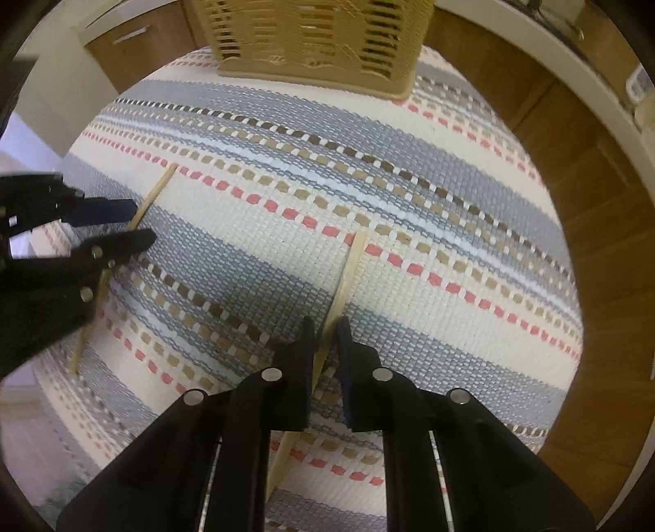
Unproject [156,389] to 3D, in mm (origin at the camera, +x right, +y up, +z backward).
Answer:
(-109, -79, -120)

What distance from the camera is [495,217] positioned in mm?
143

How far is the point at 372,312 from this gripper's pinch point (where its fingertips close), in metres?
0.03

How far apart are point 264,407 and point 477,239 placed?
0.15 m

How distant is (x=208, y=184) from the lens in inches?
5.89

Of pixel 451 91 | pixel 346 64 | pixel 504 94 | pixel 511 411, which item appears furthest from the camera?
pixel 504 94

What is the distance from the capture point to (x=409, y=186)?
0.486 ft

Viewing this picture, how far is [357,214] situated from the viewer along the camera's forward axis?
143mm

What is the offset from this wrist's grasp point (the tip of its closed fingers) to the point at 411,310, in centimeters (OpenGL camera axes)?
(4.5, 1.2, -0.2)

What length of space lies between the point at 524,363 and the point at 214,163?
255mm

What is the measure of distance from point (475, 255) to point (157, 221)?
0.21m

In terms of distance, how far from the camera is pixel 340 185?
0.15 m

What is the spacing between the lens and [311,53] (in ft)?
0.46

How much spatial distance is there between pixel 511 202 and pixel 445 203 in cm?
6.2

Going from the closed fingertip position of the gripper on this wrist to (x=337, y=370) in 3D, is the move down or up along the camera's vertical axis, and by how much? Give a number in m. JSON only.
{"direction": "down", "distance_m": 0.019}

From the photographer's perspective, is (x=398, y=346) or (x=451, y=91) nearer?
(x=398, y=346)

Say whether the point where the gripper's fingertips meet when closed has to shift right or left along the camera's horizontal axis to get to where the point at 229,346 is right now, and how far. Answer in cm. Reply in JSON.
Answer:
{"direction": "left", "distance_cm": 5.5}

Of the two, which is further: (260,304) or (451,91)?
(451,91)

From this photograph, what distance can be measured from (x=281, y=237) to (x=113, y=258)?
0.10 meters

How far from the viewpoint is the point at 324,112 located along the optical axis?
6.39 inches

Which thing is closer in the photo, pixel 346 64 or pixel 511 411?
pixel 511 411

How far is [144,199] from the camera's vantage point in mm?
149

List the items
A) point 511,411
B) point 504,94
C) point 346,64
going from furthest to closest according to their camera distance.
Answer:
1. point 504,94
2. point 346,64
3. point 511,411

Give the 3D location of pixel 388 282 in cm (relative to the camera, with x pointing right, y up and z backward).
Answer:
(3.4, -0.9, -13.5)

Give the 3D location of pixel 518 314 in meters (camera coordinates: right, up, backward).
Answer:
(0.128, -0.032, -0.129)

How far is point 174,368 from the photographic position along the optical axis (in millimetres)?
124

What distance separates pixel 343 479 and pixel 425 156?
0.707 ft
